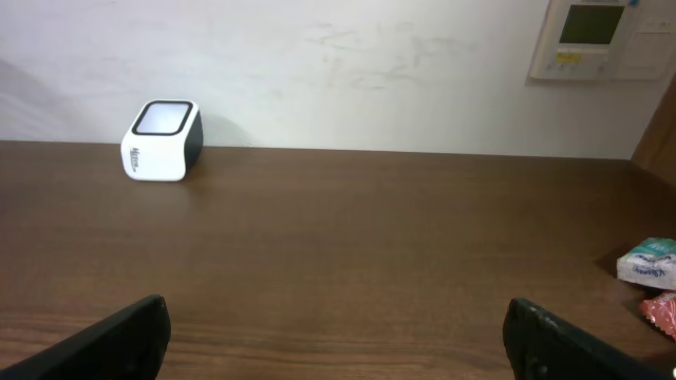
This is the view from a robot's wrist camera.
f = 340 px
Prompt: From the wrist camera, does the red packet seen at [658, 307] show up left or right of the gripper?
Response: right

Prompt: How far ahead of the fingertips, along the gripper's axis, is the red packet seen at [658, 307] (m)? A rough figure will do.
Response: approx. 0.16m

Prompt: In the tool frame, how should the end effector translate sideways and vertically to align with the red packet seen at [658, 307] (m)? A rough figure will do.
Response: right 0.28m, down 0.15m

